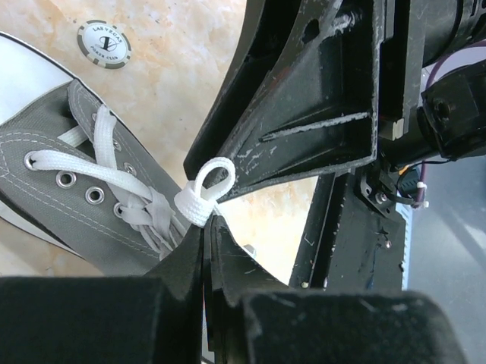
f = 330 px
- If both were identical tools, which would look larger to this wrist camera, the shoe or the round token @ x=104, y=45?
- The shoe
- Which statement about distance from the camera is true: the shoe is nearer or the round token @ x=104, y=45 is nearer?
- The shoe is nearer
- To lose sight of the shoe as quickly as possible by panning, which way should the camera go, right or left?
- Right
